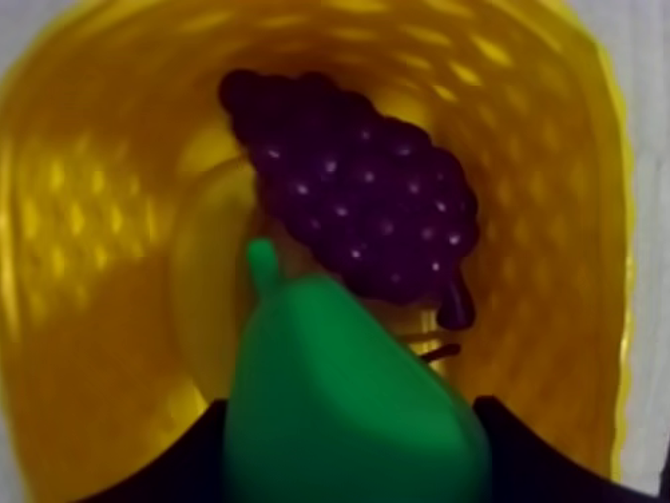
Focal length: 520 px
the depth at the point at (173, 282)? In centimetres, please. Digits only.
22.6
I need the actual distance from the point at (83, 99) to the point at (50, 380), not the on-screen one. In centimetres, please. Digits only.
9.7
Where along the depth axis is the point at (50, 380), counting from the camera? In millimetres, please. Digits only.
155
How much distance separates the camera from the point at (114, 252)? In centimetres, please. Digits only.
19.7
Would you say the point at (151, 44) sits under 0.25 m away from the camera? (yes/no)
Yes
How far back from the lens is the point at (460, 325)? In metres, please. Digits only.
0.207
